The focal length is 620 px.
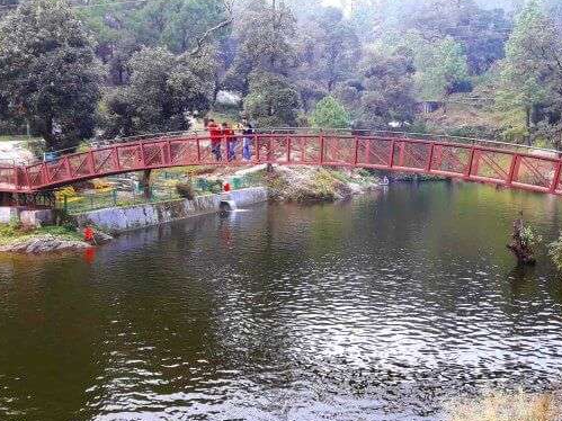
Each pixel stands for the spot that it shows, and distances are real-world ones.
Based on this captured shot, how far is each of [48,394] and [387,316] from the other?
43.5 ft

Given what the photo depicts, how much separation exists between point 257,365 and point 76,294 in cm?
1152

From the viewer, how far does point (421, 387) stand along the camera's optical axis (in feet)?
62.4

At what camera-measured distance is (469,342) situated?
74.2ft

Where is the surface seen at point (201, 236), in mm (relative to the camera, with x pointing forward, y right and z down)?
(43868, -5599, 1853)

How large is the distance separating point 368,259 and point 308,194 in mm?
30961

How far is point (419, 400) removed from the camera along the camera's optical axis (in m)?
18.2

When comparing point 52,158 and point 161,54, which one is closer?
point 52,158

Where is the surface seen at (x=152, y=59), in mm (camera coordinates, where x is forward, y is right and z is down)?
(51027, -10460, -12354)

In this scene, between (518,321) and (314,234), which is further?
(314,234)

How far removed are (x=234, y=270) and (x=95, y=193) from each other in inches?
795

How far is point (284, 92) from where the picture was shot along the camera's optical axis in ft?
225

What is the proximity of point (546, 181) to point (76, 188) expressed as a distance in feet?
117

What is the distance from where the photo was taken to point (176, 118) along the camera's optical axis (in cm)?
5120

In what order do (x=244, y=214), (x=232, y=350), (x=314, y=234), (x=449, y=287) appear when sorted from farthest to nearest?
(x=244, y=214) > (x=314, y=234) > (x=449, y=287) > (x=232, y=350)

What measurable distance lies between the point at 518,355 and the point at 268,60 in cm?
6018

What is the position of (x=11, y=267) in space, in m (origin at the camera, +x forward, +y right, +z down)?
(33.32, -14.22, 3.00)

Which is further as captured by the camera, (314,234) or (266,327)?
(314,234)

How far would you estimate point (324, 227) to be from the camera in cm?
4797

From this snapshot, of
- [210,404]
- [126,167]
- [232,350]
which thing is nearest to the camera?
[210,404]

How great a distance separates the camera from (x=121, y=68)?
260ft

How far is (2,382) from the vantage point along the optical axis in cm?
1924

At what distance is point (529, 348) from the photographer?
22.0 metres
